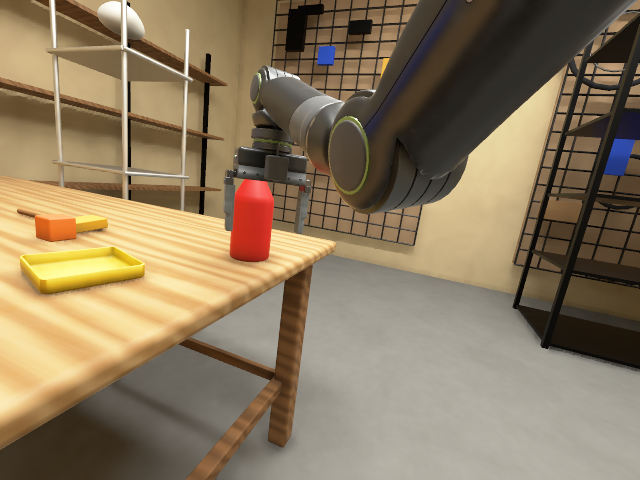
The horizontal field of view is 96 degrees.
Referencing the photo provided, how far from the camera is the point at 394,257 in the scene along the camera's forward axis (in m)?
3.538

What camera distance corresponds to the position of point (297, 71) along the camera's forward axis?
3.546 meters

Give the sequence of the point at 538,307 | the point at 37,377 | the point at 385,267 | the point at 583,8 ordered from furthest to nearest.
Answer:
the point at 385,267 > the point at 538,307 > the point at 37,377 > the point at 583,8

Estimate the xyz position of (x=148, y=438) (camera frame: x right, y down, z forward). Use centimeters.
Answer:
(-58.9, 68.1, 99.5)

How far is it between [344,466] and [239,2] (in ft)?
15.683

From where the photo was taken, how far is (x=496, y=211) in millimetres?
3088

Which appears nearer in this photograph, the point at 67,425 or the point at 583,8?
the point at 583,8

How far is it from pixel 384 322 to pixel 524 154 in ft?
7.631

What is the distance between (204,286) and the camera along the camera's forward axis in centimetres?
48.1

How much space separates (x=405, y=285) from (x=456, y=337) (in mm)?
989

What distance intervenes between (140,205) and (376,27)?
3233mm

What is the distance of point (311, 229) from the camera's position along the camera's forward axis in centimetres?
387.2

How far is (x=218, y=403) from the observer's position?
1.180 metres

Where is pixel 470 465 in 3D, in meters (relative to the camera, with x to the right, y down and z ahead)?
(0.545, 0.817, 1.050)

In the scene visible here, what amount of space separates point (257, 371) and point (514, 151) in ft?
10.595

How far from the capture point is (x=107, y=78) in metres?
2.441

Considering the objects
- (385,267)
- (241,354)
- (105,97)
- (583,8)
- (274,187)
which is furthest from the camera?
(274,187)

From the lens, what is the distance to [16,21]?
188.3 cm

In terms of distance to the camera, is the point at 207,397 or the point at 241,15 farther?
the point at 241,15

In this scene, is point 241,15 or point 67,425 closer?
point 67,425

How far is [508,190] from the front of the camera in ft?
9.916

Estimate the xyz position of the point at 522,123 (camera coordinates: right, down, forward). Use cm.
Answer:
(202.5, -116.5, 289.8)

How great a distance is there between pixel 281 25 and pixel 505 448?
4355 mm
